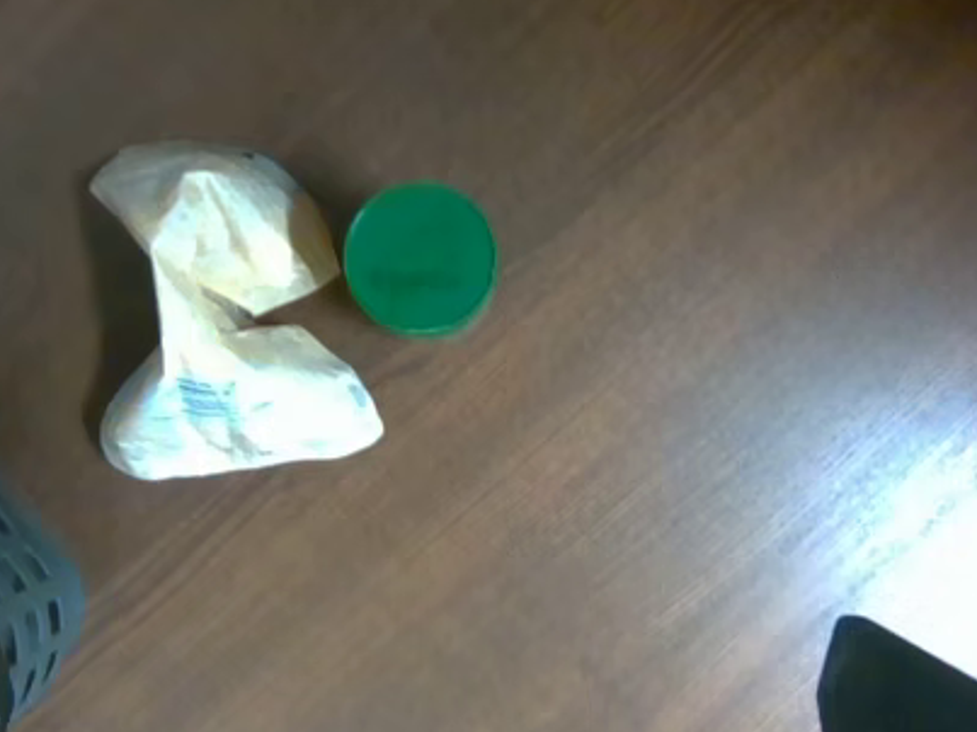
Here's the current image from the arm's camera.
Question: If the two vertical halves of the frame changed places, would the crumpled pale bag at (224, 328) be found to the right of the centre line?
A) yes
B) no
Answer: A)

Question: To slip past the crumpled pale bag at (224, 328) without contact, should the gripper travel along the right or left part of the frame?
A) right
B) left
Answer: A)

